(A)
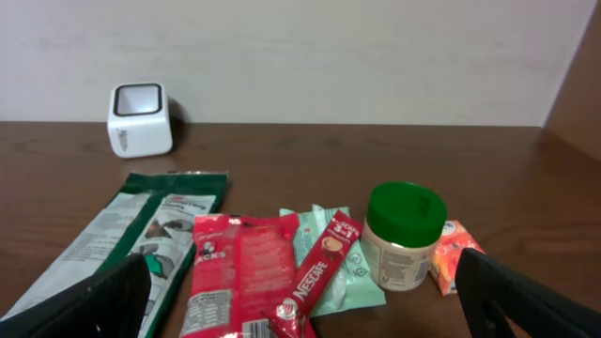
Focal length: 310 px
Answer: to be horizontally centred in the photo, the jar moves left.
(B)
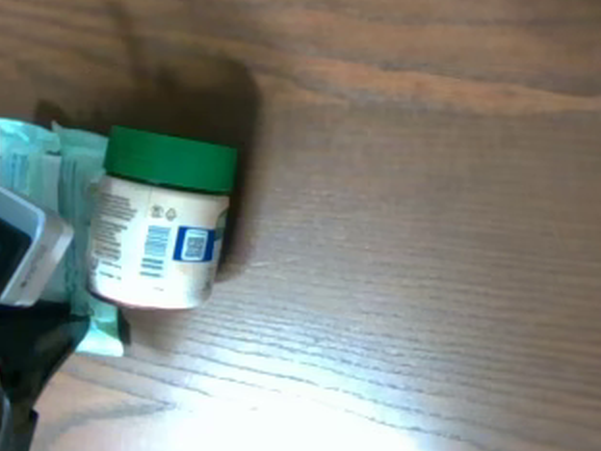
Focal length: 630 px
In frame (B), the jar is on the left.
